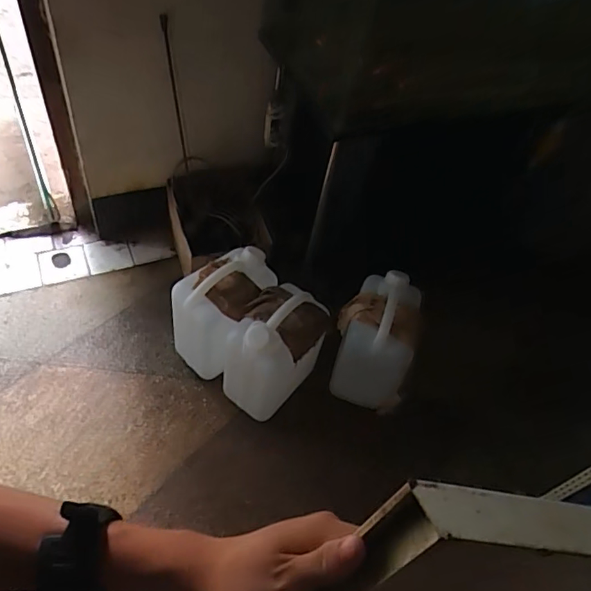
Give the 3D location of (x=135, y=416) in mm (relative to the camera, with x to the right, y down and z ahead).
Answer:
(-484, 366, 1551)

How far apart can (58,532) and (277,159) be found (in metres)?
1.516

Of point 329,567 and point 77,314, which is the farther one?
point 77,314

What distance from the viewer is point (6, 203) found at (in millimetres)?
1973

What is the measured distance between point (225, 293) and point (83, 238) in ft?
2.670

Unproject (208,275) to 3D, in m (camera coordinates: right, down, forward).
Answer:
(-0.242, -0.054, 1.428)

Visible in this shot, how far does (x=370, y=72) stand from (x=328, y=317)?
2.106ft

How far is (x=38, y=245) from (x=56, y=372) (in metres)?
0.557

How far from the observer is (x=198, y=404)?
161.1cm

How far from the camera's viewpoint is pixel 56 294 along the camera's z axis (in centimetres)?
178.9

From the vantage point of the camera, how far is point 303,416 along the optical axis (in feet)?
5.248

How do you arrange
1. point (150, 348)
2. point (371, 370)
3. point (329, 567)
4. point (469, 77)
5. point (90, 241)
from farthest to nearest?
point (90, 241)
point (150, 348)
point (371, 370)
point (469, 77)
point (329, 567)

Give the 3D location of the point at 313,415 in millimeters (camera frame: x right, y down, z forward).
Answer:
(57, 373, 1598)

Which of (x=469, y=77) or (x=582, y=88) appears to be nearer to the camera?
(x=469, y=77)

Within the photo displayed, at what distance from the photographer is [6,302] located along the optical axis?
69.09 inches

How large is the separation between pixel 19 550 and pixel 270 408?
128.9 cm

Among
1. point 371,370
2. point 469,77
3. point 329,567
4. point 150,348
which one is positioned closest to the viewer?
point 329,567

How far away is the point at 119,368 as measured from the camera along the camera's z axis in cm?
167.1

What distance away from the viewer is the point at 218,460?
152.1cm

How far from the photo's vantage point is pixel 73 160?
1.780 meters

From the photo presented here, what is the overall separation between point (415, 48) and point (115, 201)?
1.154 metres

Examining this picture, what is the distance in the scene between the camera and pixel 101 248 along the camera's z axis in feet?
6.413

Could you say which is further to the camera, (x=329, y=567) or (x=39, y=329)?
(x=39, y=329)
